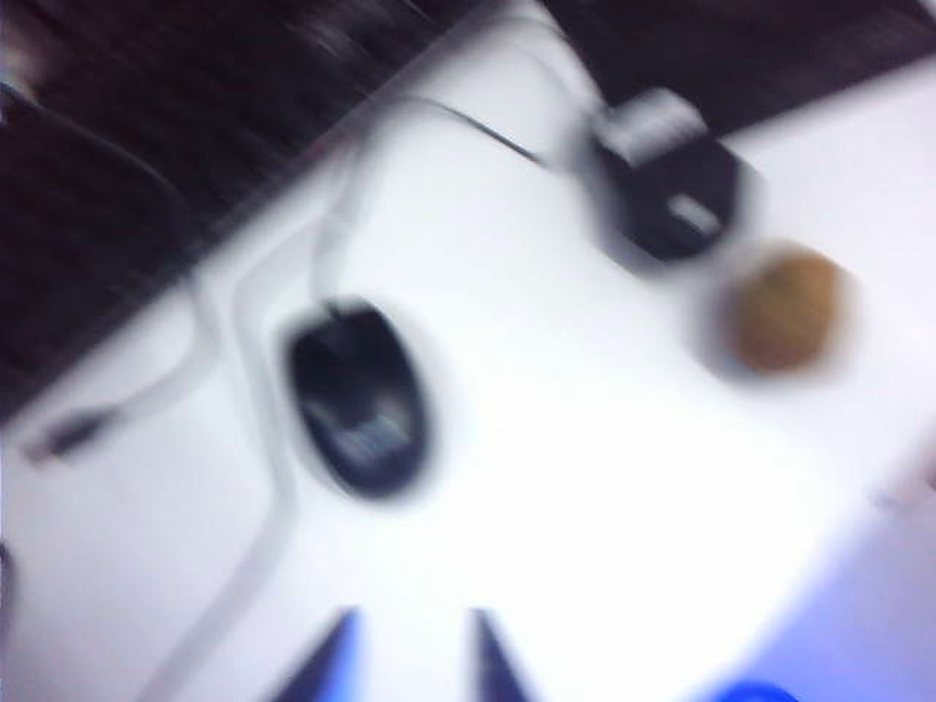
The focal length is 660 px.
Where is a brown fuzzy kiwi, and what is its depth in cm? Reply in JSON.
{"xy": [784, 313], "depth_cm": 32.4}
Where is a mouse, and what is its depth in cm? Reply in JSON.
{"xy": [353, 376], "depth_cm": 31.8}
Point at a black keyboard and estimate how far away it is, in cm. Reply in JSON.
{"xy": [215, 91], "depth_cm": 35.8}
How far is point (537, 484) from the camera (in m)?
0.336
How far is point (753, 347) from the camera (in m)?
0.333
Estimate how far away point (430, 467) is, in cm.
33.5
